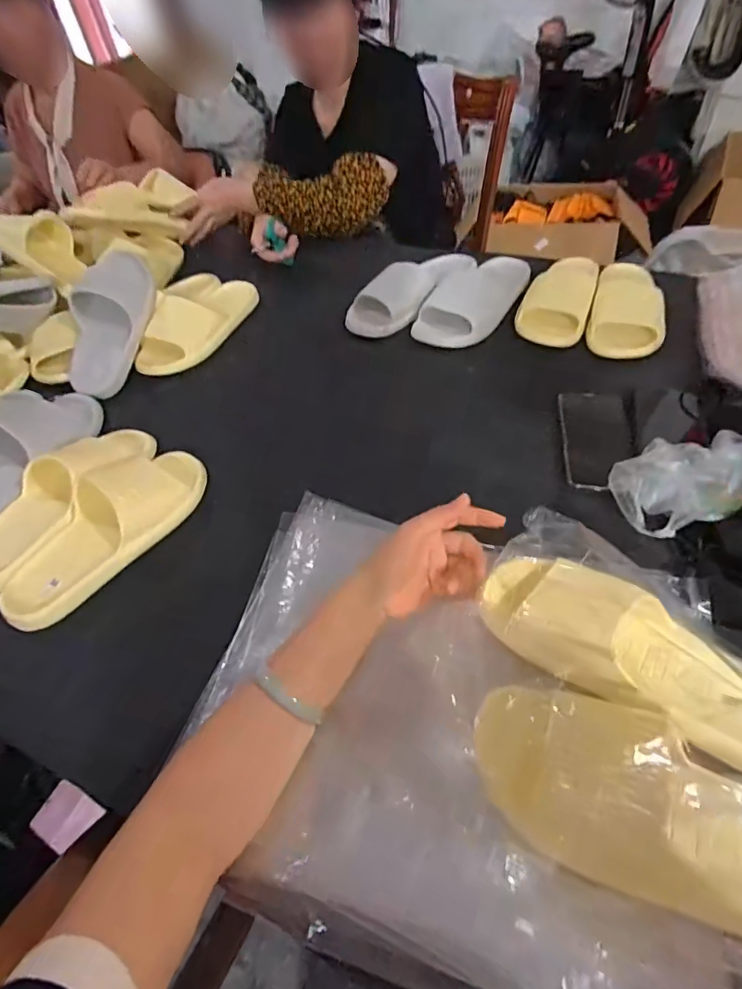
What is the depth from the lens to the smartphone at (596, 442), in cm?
57.5
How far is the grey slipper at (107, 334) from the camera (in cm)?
78.0
